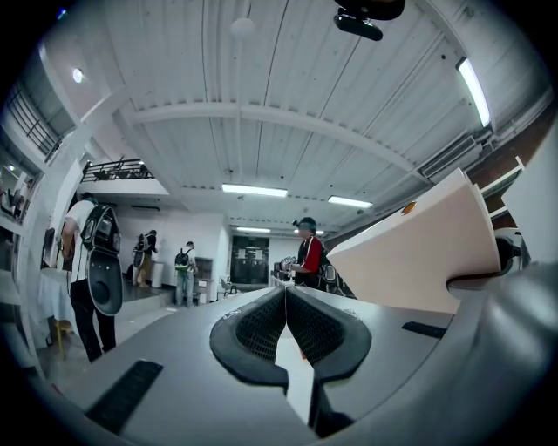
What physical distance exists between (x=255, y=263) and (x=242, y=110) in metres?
5.29

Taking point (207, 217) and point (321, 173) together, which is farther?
point (207, 217)

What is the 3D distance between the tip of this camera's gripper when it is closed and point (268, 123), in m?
2.13

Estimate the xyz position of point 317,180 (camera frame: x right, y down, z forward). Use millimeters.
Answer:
(790, -953, 2877)

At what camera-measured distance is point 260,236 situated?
5981 mm

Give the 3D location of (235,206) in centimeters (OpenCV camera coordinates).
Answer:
(-155.4, -51.7, 418.9)

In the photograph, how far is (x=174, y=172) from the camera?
7.819 ft

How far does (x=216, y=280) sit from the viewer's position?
3757 mm

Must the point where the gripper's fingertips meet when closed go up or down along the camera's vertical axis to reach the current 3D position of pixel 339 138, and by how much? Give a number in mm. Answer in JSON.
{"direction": "up", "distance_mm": 1256}

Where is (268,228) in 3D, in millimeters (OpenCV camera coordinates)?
(-588, 258, 5484)

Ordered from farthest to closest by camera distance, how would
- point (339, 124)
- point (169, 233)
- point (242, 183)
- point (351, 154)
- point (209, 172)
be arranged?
point (169, 233), point (242, 183), point (209, 172), point (351, 154), point (339, 124)

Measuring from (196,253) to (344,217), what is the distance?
5.41 meters

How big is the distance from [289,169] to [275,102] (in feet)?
4.35

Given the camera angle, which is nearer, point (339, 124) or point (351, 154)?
point (339, 124)

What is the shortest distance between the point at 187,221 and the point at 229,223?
1.68 metres

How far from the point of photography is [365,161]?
7.261 ft

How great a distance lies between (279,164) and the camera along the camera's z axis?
2413mm

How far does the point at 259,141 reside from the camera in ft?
6.30

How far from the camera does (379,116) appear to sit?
1320 mm

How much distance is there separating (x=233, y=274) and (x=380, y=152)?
6056 mm

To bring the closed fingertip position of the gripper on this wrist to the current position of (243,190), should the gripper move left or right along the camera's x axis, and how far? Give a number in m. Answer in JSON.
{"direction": "left", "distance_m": 0.774}

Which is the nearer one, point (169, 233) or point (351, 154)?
point (351, 154)

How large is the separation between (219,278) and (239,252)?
1.61m

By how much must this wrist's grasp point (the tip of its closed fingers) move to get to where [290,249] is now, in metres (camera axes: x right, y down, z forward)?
(0.330, 1.135, 5.587)

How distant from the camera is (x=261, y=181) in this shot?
9.550 feet

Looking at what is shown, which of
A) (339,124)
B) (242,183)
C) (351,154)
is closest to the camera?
(339,124)

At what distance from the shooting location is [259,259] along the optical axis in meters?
5.57
